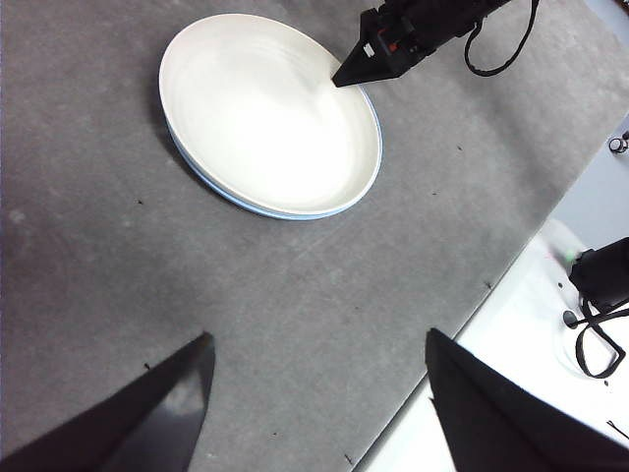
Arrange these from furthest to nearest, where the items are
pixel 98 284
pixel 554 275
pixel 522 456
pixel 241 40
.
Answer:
1. pixel 554 275
2. pixel 241 40
3. pixel 98 284
4. pixel 522 456

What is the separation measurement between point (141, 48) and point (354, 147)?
21.1 cm

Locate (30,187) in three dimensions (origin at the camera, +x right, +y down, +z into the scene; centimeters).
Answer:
(-20.4, -3.5, 31.5)

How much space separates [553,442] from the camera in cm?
7.1

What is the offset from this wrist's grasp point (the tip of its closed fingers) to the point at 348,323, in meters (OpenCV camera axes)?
(0.021, 0.043, 0.250)

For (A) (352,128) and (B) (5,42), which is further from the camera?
(A) (352,128)

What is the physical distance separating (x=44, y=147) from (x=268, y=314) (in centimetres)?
20.7

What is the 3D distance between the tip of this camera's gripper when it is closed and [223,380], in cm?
21.9

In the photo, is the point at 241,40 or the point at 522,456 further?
the point at 241,40

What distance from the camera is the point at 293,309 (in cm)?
35.9

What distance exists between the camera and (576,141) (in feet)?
1.991

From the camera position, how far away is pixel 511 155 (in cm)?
54.1

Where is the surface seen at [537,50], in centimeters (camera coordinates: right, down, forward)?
(31.5, -27.2, 65.6)

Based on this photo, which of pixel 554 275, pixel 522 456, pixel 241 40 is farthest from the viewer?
pixel 554 275

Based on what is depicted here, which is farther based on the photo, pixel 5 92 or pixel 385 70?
pixel 385 70

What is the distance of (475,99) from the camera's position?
0.555 metres

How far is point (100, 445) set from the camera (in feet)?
0.237

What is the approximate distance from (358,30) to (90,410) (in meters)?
0.523

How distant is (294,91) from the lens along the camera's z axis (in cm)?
44.1

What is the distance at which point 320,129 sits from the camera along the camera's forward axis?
1.431 feet

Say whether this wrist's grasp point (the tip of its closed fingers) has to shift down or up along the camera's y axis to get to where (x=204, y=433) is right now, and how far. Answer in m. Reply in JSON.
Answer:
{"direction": "down", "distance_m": 0.102}

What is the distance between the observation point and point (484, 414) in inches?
3.41

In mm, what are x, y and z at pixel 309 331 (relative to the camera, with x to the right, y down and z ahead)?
(-10, 76, 356)

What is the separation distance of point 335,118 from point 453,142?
0.495ft

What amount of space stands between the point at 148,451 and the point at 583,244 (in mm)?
562

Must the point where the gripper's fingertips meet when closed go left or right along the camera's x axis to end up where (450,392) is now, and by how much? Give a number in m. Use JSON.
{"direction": "right", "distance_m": 0.028}

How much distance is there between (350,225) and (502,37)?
0.417 m
